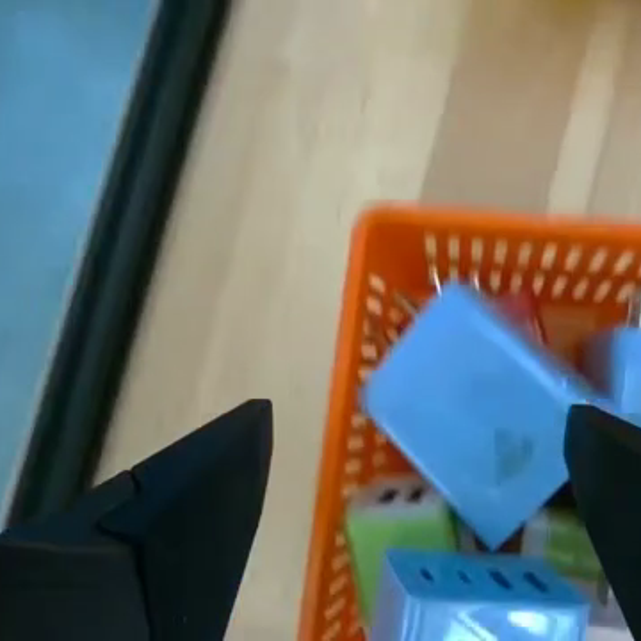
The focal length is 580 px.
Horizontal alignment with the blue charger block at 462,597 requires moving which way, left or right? right
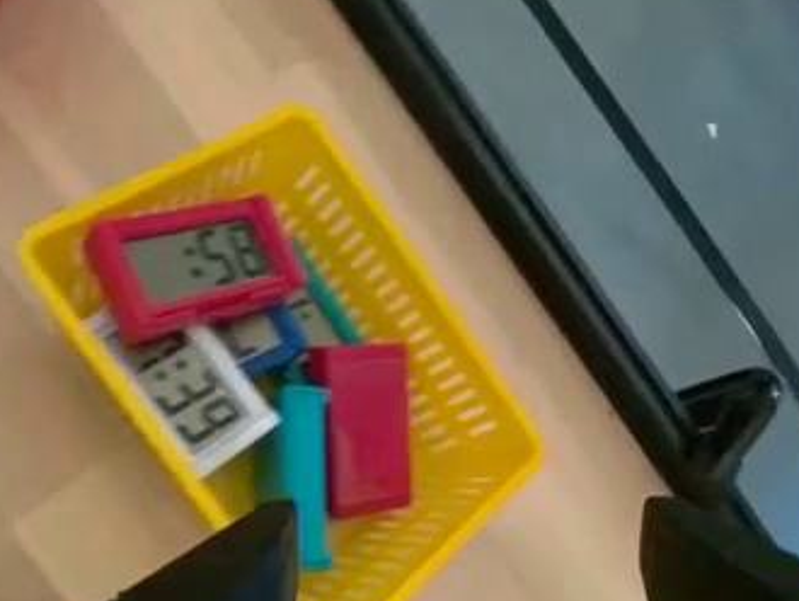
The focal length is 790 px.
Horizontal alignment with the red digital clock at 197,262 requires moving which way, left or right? left
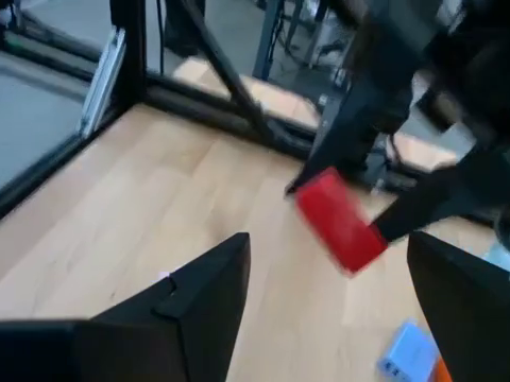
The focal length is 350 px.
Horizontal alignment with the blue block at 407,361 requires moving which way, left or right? right
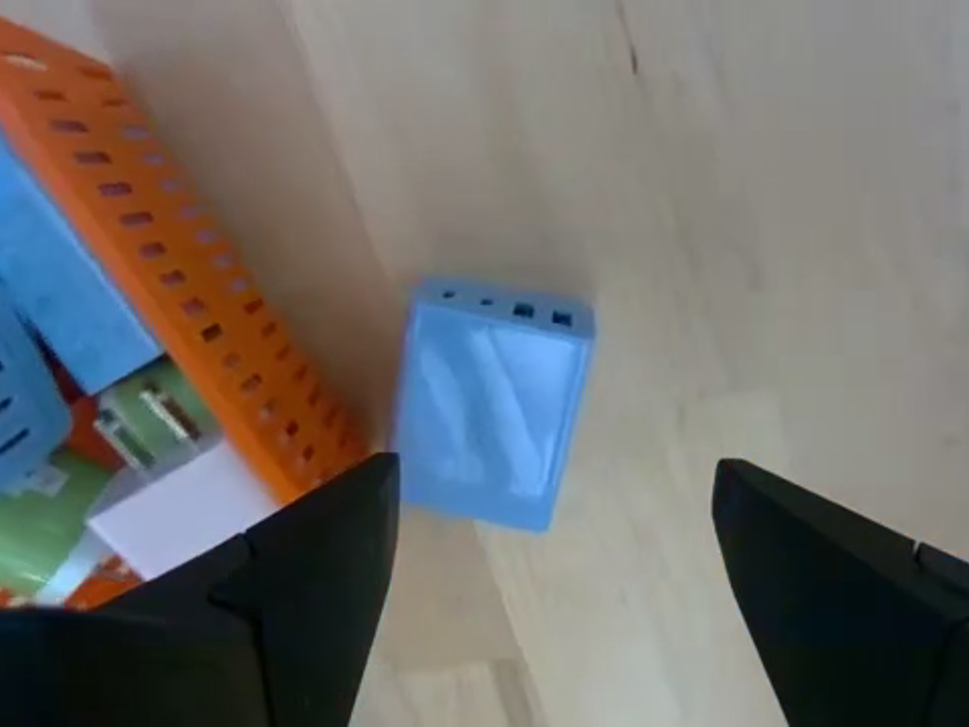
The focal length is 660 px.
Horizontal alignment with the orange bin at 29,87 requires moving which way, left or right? left
